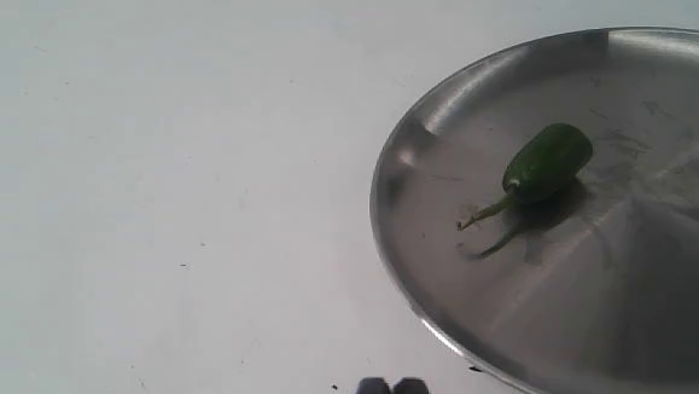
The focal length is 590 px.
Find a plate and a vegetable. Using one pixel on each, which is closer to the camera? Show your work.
Plate: pixel (676, 351), depth ≈ 23.5 cm
Vegetable: pixel (546, 161), depth ≈ 28.7 cm
Depths: 23.5 < 28.7
Answer: plate
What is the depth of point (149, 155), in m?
0.38
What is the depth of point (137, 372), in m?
0.26
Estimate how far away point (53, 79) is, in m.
0.47
